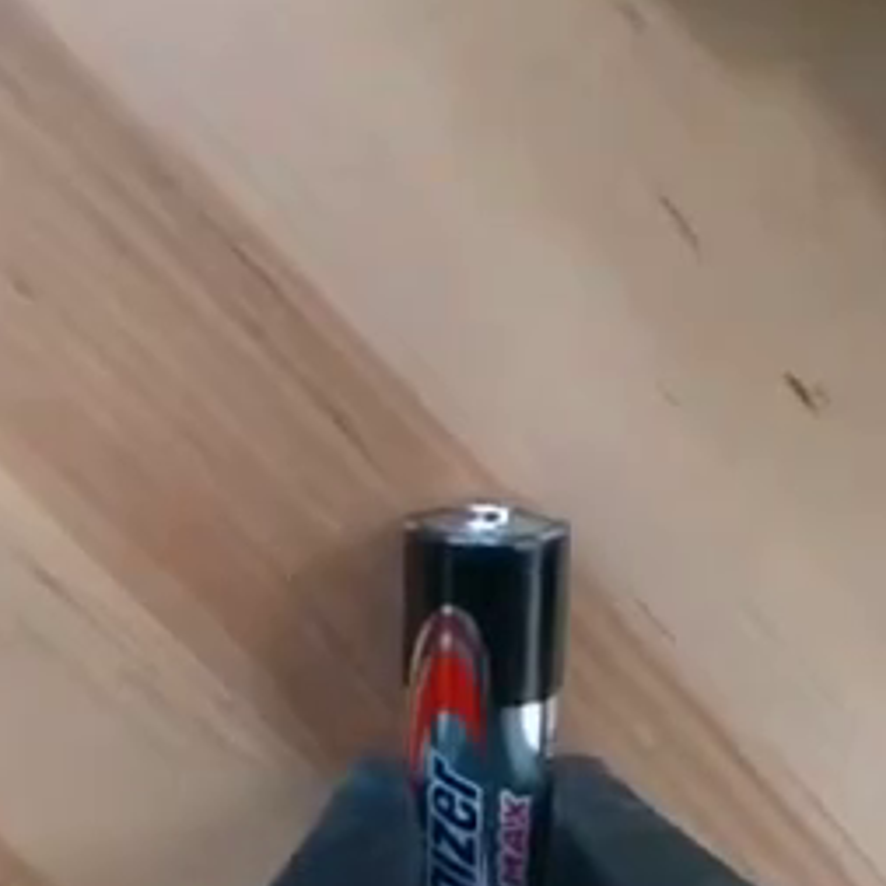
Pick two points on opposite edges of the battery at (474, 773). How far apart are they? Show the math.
Real span ≈ 1.2 cm
Endpoints: (411, 773), (548, 773)
Span in pixels = 548 − 411 = 137 px
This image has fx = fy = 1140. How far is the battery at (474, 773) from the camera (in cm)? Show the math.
Distance = focal length × real span ÷ span in pixels = 1140 × 1.2 ÷ 137 = 10.0 cm
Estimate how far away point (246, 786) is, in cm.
10.6
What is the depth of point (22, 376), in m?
0.09
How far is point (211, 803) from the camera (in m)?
0.11
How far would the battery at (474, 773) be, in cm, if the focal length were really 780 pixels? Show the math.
Distance = focal length × real span ÷ span in pixels = 780 × 1.2 ÷ 137 = 6.8 cm
